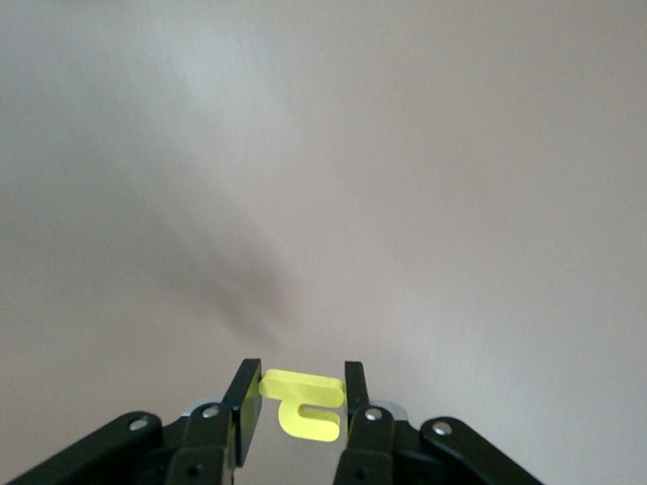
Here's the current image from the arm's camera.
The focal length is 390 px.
The distance from the camera to the yellow hooked letter at pixel (299,405) comes out to 14.1 centimetres.
The direct distance between the yellow hooked letter at pixel (299,405) and pixel (31,297) works out to 17.1 centimetres.
The depth of pixel (31,297) is 21.3 centimetres.
By my estimate, pixel (443,52) is 23.2 centimetres from the camera.
Relative to the camera, pixel (406,130) sits at a depth of 23.1 centimetres.
The distance from pixel (308,323) to pixel (152,97) is 15.5 centimetres.
